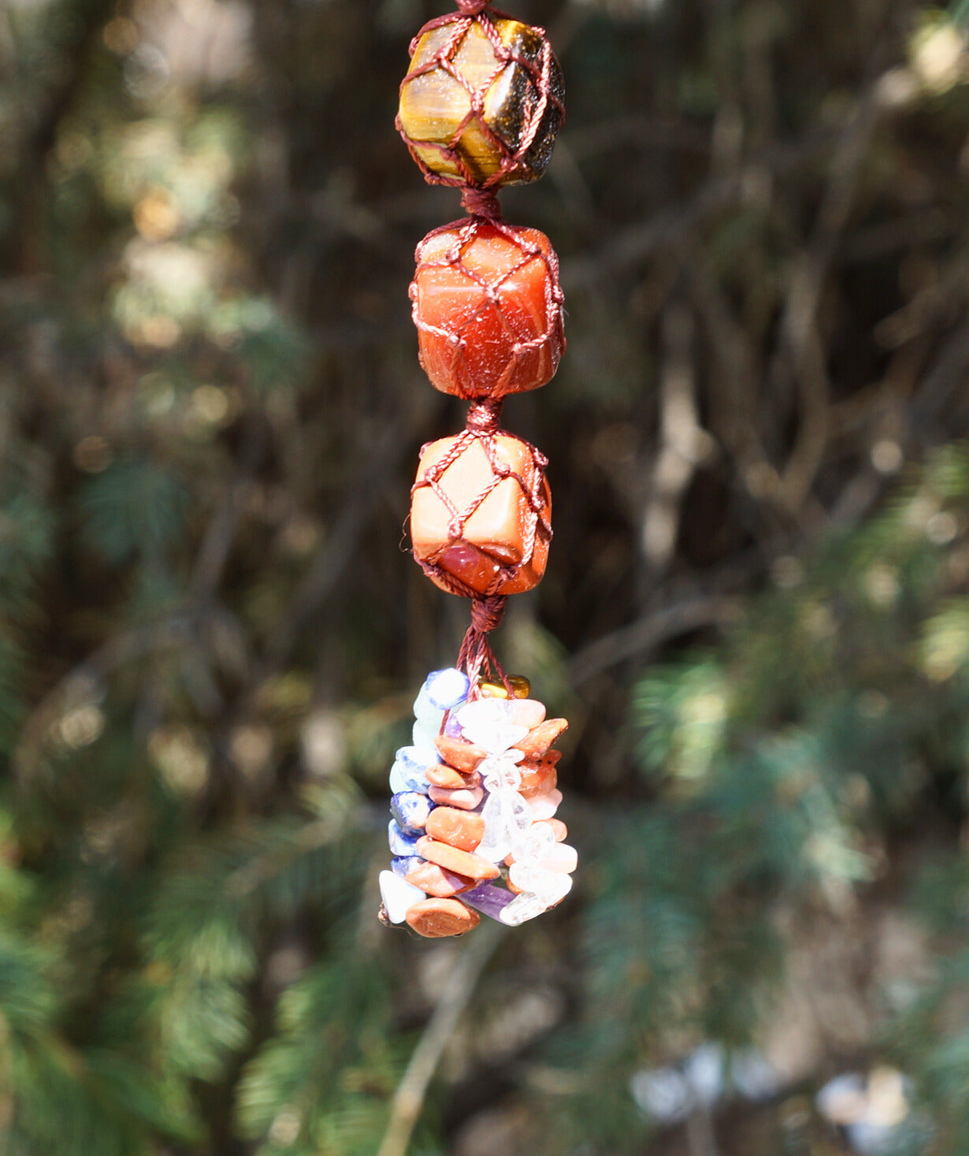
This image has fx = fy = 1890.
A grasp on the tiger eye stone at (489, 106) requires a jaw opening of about 20 mm.
